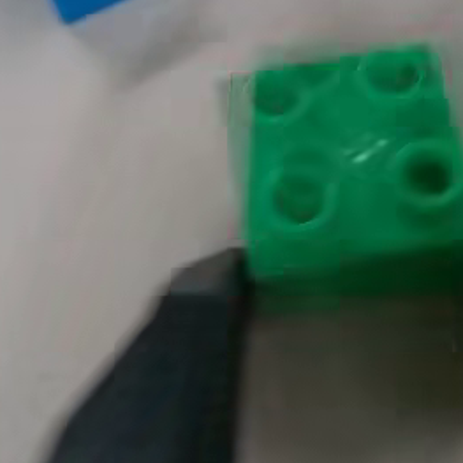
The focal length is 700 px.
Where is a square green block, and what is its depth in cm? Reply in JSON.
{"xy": [358, 175], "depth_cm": 8.9}
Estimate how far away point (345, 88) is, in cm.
9.5
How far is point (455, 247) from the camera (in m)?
0.086
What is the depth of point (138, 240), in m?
0.114
